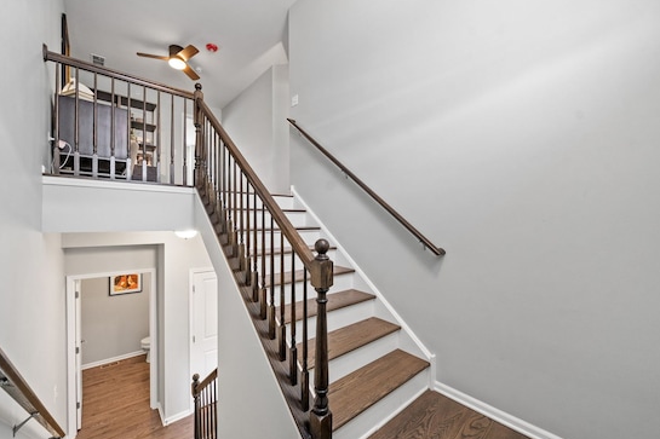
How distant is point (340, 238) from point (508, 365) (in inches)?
59.9

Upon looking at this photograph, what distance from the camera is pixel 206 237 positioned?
2.43 meters

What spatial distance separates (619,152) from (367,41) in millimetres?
1940

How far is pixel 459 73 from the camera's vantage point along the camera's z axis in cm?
207

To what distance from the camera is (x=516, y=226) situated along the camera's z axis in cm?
179

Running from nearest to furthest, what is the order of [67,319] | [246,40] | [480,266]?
[480,266]
[67,319]
[246,40]

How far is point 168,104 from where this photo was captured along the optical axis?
5963 millimetres

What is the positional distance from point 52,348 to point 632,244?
3.77m

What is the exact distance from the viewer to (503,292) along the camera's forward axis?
6.00 ft

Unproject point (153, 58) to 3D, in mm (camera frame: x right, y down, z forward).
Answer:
(-2563, -2319, 4532)

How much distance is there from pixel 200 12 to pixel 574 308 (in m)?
4.55

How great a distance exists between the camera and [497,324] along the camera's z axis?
184cm

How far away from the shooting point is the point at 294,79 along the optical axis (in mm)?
3486

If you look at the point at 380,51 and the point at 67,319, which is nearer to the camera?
the point at 380,51

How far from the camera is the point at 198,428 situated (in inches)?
125

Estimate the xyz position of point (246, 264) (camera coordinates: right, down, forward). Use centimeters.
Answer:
(-53, 28, 195)

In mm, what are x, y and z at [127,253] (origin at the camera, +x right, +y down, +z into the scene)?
(-2706, 457, 4082)

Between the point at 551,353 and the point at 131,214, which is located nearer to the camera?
the point at 551,353

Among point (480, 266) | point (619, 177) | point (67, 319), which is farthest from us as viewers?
point (67, 319)

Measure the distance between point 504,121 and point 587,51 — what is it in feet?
1.45

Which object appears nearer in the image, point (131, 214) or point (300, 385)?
point (300, 385)

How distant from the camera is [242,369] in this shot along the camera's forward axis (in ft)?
6.25

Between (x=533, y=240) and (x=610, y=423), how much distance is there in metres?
0.90
